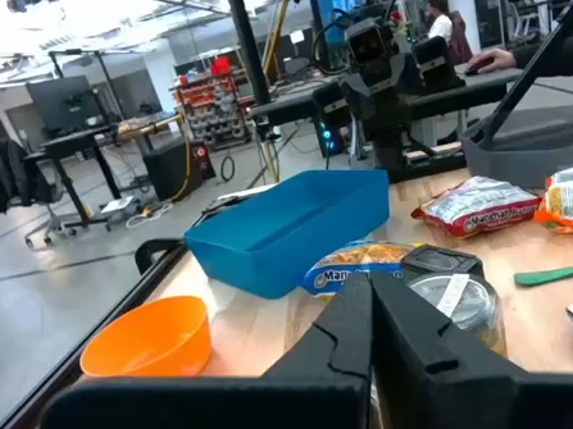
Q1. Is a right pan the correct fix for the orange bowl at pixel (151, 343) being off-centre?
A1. No.

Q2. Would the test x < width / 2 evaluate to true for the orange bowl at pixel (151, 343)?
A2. Yes.

